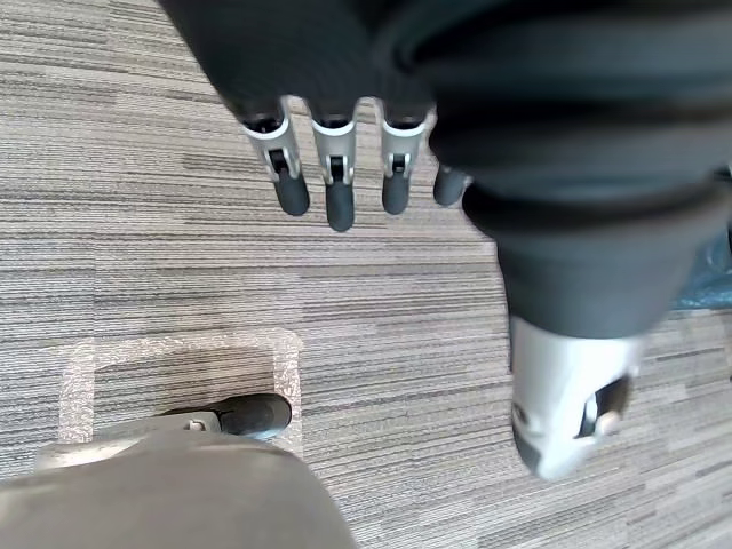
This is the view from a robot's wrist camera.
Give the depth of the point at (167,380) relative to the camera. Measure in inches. The depth is 19.7 in.
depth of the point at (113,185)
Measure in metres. Depth: 0.519 m.
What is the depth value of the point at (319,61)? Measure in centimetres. 6.1 cm, roughly.
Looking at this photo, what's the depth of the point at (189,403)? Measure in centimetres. Approximately 50.6 cm.
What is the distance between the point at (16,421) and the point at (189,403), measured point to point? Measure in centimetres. Somewhere around 20.5 cm.
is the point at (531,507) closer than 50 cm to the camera No
